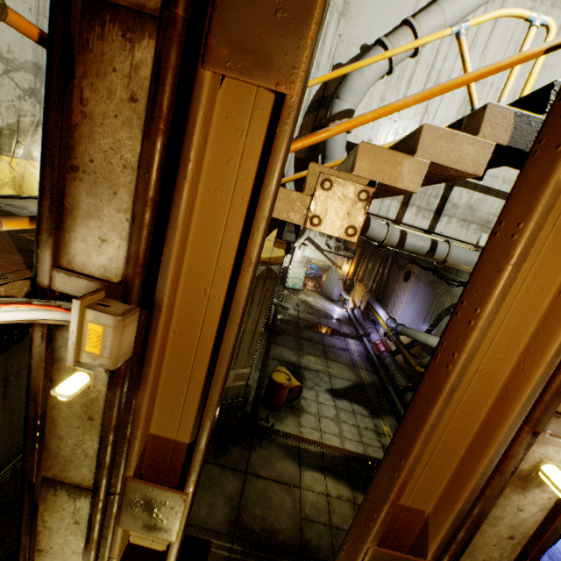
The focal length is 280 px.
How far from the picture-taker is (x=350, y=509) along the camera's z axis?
727cm

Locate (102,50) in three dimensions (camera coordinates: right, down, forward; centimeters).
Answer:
(-87, -112, 137)

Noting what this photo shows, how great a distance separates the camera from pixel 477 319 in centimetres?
154

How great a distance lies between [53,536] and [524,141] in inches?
184

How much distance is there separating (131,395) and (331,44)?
753cm

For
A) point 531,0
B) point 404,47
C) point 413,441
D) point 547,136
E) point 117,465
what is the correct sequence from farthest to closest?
point 531,0 > point 404,47 > point 117,465 > point 413,441 > point 547,136

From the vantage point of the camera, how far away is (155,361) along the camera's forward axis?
1.71 m

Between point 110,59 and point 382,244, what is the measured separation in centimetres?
612

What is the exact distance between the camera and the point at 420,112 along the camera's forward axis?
6.39m

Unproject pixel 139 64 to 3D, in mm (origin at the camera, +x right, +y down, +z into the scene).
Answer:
(-690, -1059, 1375)

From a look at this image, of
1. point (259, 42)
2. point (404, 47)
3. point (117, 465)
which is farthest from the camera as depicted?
point (404, 47)

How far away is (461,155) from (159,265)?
88.7 inches

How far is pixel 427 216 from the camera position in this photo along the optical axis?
6.93 meters

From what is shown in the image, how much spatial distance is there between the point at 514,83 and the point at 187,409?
29.0 feet

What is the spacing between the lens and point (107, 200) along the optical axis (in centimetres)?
155

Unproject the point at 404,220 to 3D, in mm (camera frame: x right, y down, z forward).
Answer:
(3087, -1494, 6980)

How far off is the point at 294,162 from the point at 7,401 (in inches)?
272

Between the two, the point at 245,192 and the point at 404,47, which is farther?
the point at 404,47

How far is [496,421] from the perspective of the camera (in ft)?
5.69

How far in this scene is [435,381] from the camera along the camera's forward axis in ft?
5.68

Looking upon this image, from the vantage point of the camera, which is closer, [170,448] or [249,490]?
[170,448]

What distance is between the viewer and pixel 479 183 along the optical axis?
21.9 ft

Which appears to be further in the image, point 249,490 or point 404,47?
point 249,490
